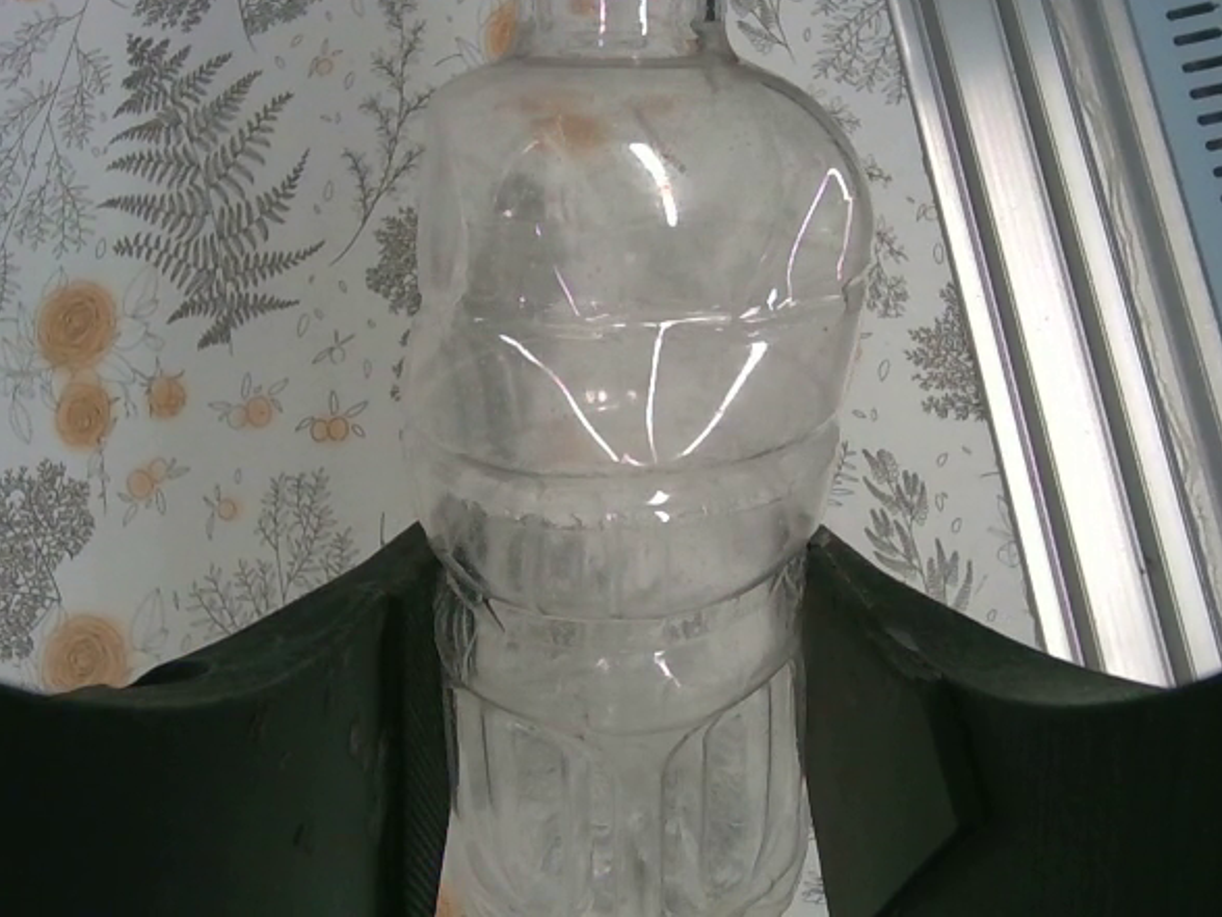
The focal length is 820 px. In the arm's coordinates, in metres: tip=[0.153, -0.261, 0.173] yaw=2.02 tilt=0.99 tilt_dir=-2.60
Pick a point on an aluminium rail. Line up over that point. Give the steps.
Aluminium rail: at (1044, 294)
Spot straight below the gripper: (626, 522)
Error right in the picture ≈ 0.137 m
Error up in the picture ≈ 0.085 m
Picture right, in the arm's axes = (cos(yaw), sin(yaw)) = (cos(2.02), sin(2.02)) = (-0.434, 0.901)
Picture up, in the arm's axes = (-sin(yaw), cos(yaw)) = (-0.901, -0.434)
Move = error right · picture right + error up · picture up = 0.137 · (-0.434, 0.901) + 0.085 · (-0.901, -0.434) = (-0.136, 0.087) m
Goal = tip + move = (0.153, -0.261) + (-0.136, 0.087) = (0.017, -0.174) m
Length of the move = √((-0.136)² + 0.087²) = 0.161 m
Lined up before the move (within 0.02 m)? 0.161 ≥ 0.02, so no
